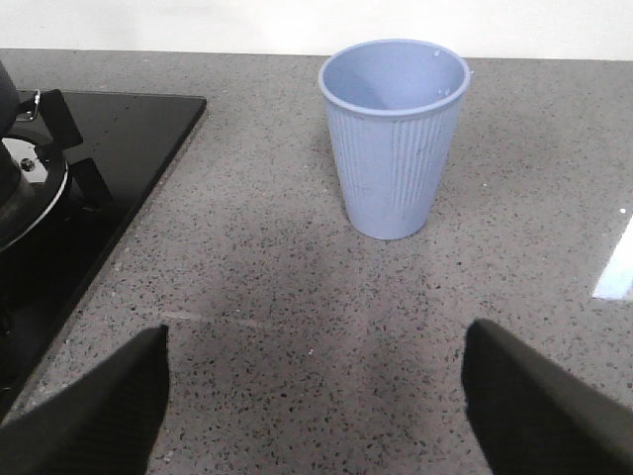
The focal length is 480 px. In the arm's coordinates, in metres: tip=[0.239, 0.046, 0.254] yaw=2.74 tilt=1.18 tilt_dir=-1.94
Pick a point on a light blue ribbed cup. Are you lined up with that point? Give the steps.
Light blue ribbed cup: pixel (392, 91)
Going straight down, the gripper lands: below the image
Offset right in the image ~ 0.046 m
Offset up in the image ~ 0.226 m
Image right, in the arm's axes = (cos(yaw), sin(yaw)) = (cos(2.74), sin(2.74)) = (-0.920, 0.391)
Image up, in the arm's axes = (-sin(yaw), cos(yaw)) = (-0.391, -0.920)
Move = offset right * image right + offset up * image up = 0.046 * (-0.920, 0.391) + 0.226 * (-0.391, -0.920) = (-0.131, -0.190) m
New position = tip + move = (0.239, 0.046) + (-0.131, -0.190) = (0.108, -0.144) m
Distance to move = sqrt((-0.131)**2 + (-0.190)**2) = 0.231 m
Lined up (within 0.02 m)? 0.231 >= 0.02, so no
